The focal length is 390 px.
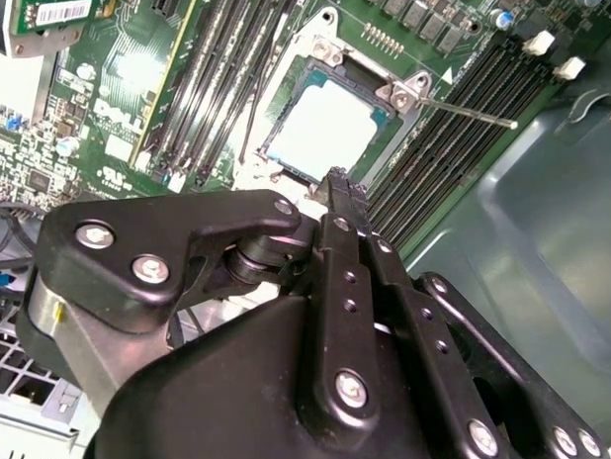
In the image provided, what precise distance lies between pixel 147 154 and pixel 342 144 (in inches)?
4.01

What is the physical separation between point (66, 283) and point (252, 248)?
0.159 feet

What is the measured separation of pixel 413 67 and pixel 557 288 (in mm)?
119

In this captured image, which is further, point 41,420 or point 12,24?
point 41,420

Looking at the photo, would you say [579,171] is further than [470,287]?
No

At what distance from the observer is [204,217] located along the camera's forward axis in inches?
3.63

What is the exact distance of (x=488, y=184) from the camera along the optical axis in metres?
0.219

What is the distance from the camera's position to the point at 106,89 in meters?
0.201

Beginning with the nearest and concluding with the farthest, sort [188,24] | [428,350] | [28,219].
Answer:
1. [428,350]
2. [188,24]
3. [28,219]

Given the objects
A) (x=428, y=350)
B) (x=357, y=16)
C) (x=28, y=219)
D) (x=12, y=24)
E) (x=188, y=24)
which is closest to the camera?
(x=428, y=350)

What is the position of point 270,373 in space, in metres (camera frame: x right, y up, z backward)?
(-0.006, -0.024, -0.066)

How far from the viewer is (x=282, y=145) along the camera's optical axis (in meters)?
0.209

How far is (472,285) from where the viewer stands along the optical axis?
0.196 meters

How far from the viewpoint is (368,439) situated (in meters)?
0.063

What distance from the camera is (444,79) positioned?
7.67 inches

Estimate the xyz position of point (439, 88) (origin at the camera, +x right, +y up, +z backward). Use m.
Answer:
(0.068, 0.071, -0.197)

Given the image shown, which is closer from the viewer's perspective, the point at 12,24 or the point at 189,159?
the point at 12,24

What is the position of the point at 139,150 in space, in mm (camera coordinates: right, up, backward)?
(-81, 38, -190)

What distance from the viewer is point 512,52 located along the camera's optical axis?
18.2 cm

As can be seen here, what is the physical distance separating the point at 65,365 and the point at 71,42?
0.146 meters

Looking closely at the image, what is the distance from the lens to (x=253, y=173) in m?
0.219

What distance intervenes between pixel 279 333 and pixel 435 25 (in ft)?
0.538

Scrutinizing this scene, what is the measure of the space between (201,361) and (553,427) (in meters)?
0.073
